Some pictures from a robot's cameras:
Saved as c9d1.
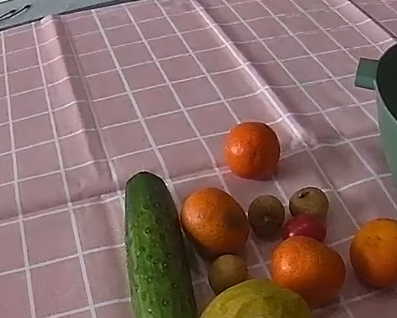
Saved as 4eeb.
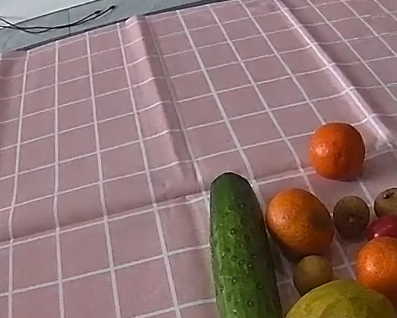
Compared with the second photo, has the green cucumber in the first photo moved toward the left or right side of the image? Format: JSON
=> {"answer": "left"}
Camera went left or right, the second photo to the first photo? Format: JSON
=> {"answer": "right"}
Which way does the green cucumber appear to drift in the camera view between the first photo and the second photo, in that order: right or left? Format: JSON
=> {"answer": "right"}
